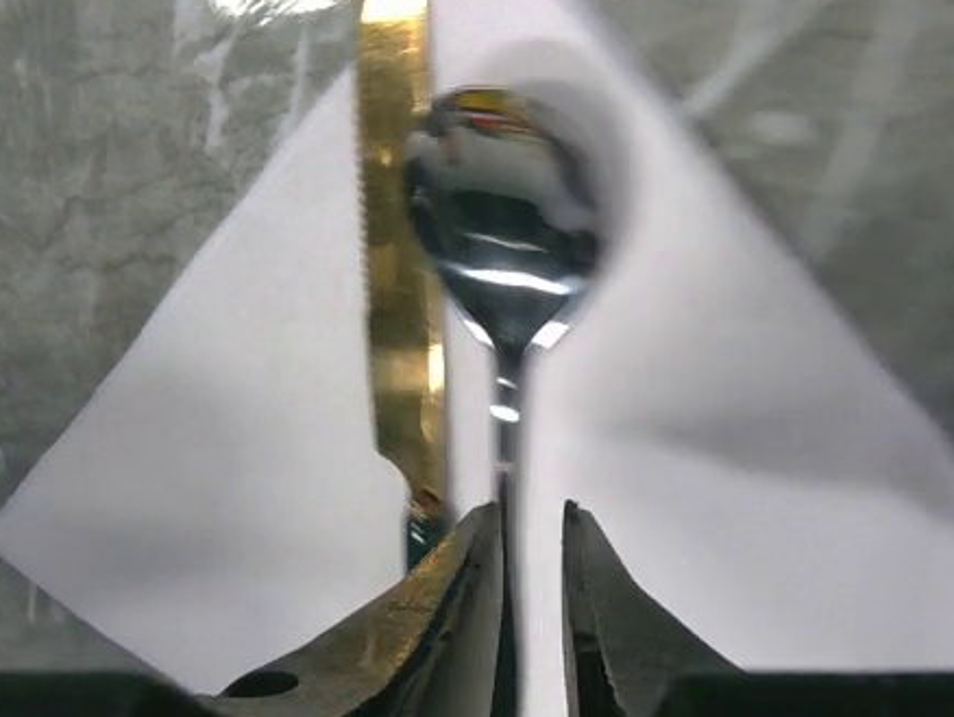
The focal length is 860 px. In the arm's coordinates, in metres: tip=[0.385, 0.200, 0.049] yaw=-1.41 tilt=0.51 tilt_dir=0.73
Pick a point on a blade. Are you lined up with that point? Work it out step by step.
Blade: pixel (395, 81)
Where the gripper would land: (577, 449)
Offset right in the picture: about -0.033 m
Offset up in the picture: about 0.070 m
Picture right, in the arm's axes = (cos(yaw), sin(yaw)) = (cos(-1.41), sin(-1.41)) = (0.160, -0.987)
Picture up, in the arm's axes = (-sin(yaw), cos(yaw)) = (0.987, 0.160)
Move = offset right * picture right + offset up * picture up = -0.033 * (0.160, -0.987) + 0.070 * (0.987, 0.160) = (0.064, 0.044) m
Goal = tip + move = (0.385, 0.200) + (0.064, 0.044) = (0.449, 0.244) m
Length of the move = sqrt(0.064^2 + 0.044^2) = 0.078 m
Lined up (within 0.02 m)? 0.078 >= 0.02, so no
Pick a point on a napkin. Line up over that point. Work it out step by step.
Napkin: pixel (210, 513)
Where the gripper would land: (577, 449)
Offset right in the picture: about -0.095 m
Offset up in the picture: about -0.032 m
Picture right, in the arm's axes = (cos(yaw), sin(yaw)) = (cos(-1.41), sin(-1.41)) = (0.160, -0.987)
Picture up, in the arm's axes = (-sin(yaw), cos(yaw)) = (0.987, 0.160)
Move = offset right * picture right + offset up * picture up = -0.095 * (0.160, -0.987) + (-0.032) * (0.987, 0.160) = (-0.047, 0.089) m
Goal = tip + move = (0.385, 0.200) + (-0.047, 0.089) = (0.338, 0.289) m
Length of the move = sqrt((-0.047)^2 + 0.089^2) = 0.101 m
Lined up before the move (within 0.02 m)? 0.101 >= 0.02, so no
